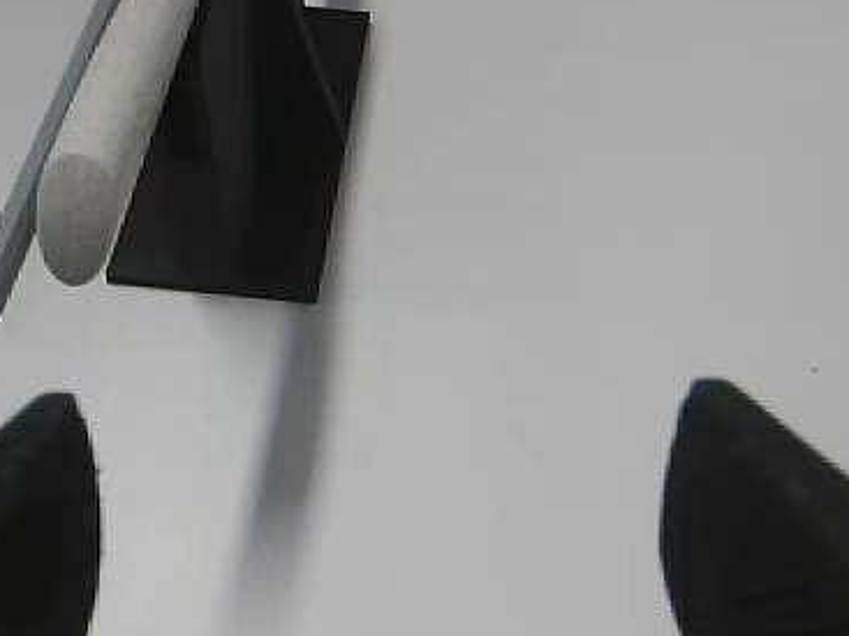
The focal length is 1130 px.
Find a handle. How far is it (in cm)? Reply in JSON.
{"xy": [89, 174], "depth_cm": 25.3}
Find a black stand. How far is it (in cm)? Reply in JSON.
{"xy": [227, 216], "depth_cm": 38.1}
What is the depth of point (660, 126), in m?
0.464
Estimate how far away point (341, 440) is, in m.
0.375
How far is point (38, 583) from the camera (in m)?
0.100
